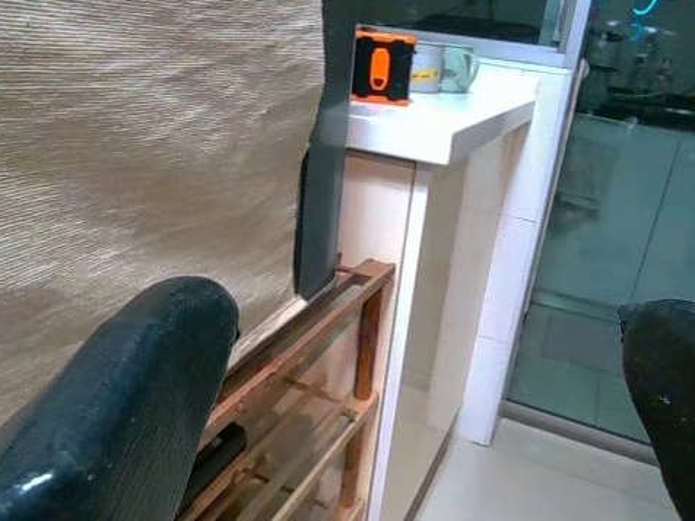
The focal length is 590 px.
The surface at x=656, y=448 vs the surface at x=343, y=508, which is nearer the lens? the surface at x=656, y=448
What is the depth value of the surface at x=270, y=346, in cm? 48.8 centimetres
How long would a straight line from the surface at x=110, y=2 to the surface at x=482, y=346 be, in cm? 102.2 centimetres
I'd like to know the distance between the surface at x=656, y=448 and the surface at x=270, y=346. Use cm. 41.7 centimetres
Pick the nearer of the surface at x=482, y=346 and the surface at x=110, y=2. the surface at x=110, y=2
